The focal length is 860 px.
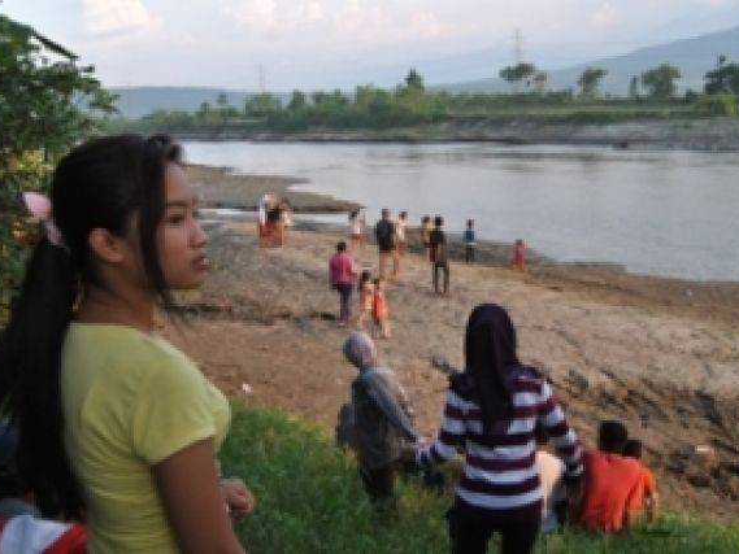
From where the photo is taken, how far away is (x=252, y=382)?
36.5 ft

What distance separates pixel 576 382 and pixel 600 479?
7035mm

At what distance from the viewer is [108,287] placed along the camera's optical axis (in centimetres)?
173

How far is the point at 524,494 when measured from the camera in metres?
3.44

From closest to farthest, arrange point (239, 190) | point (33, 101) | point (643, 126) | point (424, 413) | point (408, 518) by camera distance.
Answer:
point (408, 518) < point (33, 101) < point (424, 413) < point (239, 190) < point (643, 126)

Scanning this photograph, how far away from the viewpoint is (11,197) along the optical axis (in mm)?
7268

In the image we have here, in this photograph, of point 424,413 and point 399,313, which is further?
point 399,313

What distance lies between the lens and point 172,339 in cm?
1241

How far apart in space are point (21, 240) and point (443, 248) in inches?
404

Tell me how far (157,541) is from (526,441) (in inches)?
79.2

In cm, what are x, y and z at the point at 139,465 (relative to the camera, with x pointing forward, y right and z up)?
(162, -43, -35)

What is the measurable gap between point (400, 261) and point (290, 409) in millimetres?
9952

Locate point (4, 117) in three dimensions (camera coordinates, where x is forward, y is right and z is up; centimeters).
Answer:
(701, -293, 128)

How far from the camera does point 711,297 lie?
784 inches

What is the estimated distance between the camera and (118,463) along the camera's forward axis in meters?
1.62

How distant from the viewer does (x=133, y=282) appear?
1728mm

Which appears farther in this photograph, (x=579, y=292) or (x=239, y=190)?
(x=239, y=190)

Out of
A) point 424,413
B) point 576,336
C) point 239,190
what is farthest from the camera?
point 239,190

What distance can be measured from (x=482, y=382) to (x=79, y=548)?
172 cm

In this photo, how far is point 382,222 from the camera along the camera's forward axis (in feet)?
54.3

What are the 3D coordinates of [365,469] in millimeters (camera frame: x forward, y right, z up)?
(5527, -25, -1234)

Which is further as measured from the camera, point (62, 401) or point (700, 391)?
point (700, 391)

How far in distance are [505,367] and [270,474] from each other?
2.77 meters
